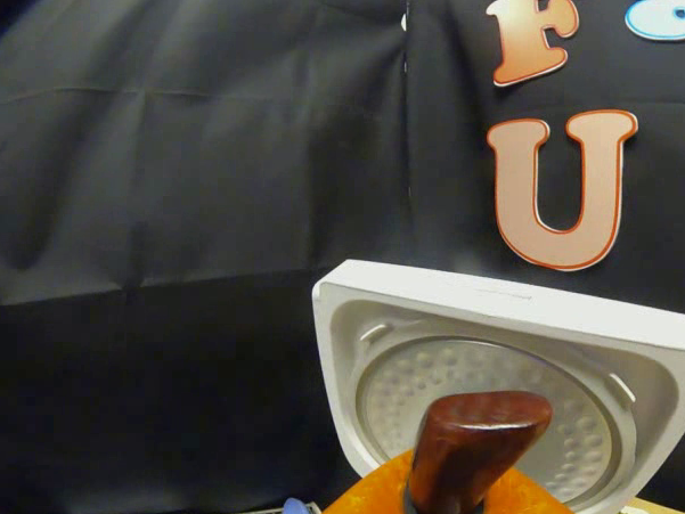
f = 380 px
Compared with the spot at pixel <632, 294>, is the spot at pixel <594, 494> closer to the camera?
Yes
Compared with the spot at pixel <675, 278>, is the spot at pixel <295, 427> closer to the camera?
No
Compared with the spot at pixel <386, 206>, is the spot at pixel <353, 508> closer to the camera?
Yes
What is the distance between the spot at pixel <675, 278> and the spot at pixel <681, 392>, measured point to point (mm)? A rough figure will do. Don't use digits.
Three hundred eighty-two millimetres
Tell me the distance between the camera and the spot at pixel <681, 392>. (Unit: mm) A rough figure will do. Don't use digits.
Ninety-three millimetres
